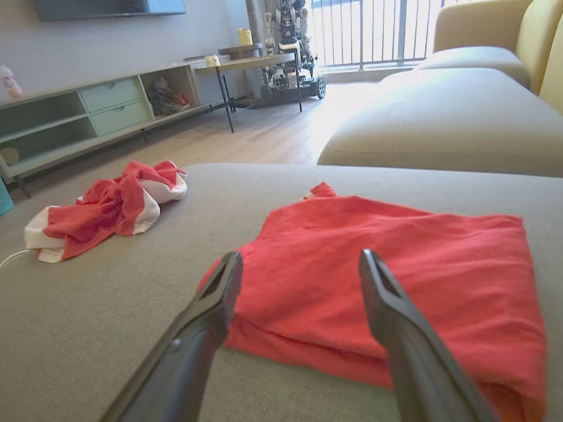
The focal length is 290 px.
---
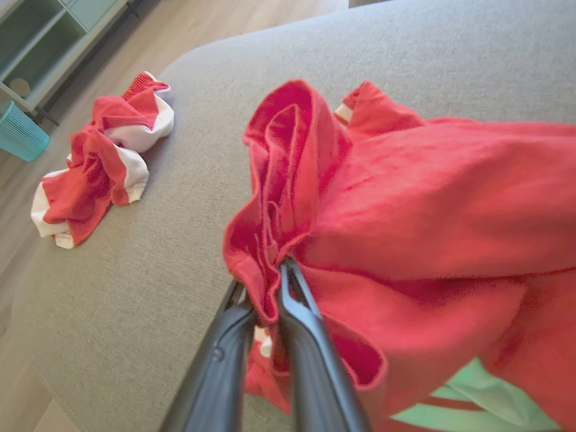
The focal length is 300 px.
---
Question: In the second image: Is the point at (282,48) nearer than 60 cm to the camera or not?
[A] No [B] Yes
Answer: B

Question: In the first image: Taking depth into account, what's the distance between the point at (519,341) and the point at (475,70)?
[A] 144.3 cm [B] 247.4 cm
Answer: A

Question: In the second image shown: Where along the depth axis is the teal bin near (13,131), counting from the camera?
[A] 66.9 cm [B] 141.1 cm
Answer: B

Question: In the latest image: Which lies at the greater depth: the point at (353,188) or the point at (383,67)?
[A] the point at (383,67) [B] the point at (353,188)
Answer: A

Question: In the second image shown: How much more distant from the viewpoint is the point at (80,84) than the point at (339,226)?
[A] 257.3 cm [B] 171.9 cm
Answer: B

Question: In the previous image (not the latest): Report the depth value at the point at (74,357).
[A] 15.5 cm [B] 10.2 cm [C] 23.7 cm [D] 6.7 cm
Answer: C

